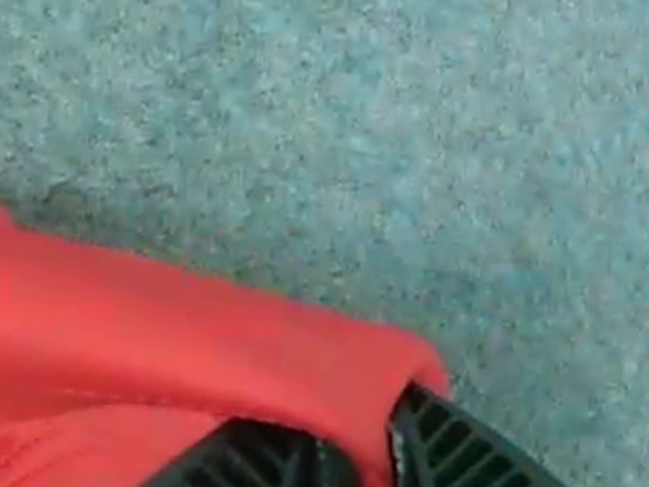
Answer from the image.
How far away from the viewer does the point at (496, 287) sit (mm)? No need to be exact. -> 343 millimeters
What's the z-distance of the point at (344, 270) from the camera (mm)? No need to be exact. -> 323 millimeters
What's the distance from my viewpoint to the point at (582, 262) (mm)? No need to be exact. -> 359 millimeters
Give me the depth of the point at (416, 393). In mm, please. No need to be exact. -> 131 millimeters
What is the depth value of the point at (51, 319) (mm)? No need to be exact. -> 139 millimeters
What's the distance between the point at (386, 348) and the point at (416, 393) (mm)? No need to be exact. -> 9 millimeters
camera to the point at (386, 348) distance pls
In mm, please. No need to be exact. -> 137 millimeters
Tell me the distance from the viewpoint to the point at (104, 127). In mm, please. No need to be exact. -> 301 millimeters
